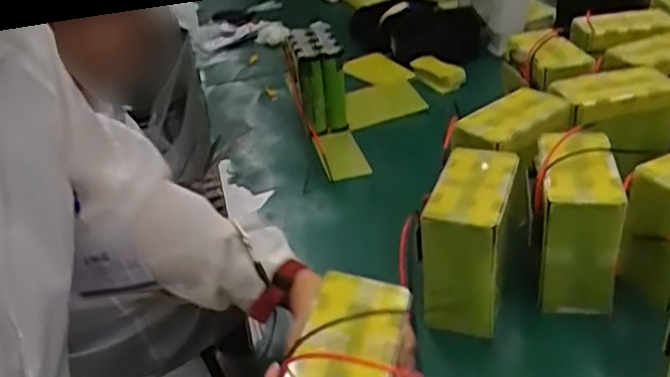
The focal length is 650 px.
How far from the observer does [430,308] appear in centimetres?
67.4

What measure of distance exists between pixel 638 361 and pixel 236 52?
1.094m

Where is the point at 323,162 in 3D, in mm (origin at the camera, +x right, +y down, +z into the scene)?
(-17, -39, 971)

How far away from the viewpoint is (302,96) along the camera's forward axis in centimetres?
109.0

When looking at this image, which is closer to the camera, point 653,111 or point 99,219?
point 99,219

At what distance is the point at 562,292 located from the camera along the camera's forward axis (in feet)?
2.198

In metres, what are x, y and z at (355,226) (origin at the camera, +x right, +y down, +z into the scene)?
(0.032, 0.059, 1.012)

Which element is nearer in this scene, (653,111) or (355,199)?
(653,111)

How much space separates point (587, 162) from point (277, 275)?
336mm

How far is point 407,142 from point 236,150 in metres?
0.279

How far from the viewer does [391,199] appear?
1038 millimetres

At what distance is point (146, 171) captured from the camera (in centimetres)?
63.6

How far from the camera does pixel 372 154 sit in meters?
1.038

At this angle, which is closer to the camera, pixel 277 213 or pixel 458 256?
pixel 458 256

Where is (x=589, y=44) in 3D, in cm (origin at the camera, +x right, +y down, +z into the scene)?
(38.7, -21.9, 98.9)

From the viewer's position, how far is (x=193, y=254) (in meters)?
0.599

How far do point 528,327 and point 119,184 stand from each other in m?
0.453

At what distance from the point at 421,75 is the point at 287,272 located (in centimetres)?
68.2

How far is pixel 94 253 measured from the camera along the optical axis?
61.0 cm

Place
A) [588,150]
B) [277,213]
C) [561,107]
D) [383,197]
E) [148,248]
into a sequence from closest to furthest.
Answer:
[148,248], [588,150], [561,107], [277,213], [383,197]

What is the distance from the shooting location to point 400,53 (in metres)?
1.333

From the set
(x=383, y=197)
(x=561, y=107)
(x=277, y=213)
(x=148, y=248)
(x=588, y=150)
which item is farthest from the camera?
(x=383, y=197)

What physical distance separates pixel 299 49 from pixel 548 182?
56.0 centimetres
